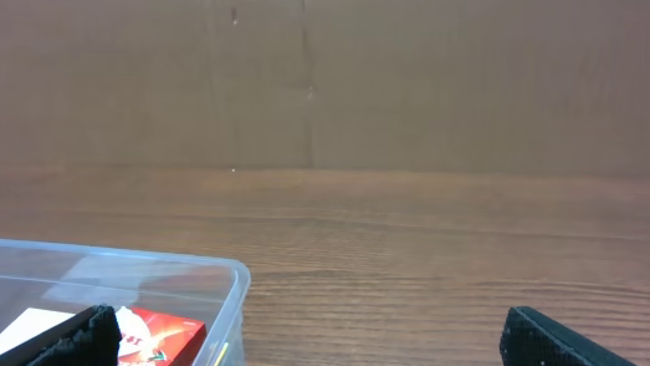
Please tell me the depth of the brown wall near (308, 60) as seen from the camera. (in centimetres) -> about 57.1 cm
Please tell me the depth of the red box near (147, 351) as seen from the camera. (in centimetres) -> about 24.0 cm
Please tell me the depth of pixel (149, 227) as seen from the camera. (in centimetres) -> about 50.0 cm
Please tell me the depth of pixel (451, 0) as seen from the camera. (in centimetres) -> about 51.8 cm
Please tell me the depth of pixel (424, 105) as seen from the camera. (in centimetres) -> about 57.9 cm
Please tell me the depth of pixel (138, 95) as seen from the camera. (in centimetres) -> about 62.2 cm
